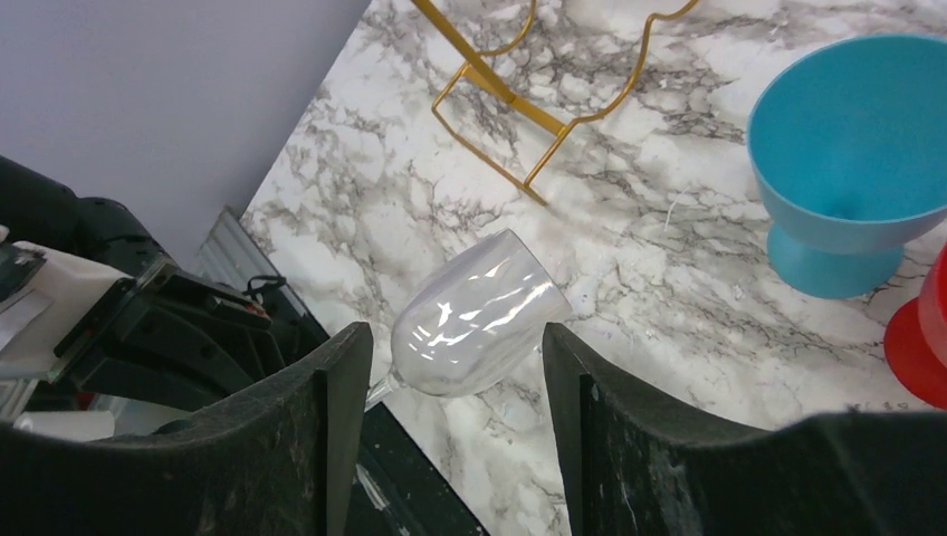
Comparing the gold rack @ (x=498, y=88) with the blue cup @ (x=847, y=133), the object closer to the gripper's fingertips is the blue cup.
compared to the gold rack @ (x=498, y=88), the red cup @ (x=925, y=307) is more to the right in this shot.
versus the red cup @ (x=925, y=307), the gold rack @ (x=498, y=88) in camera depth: farther
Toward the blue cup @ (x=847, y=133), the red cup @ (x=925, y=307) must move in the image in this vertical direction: up.
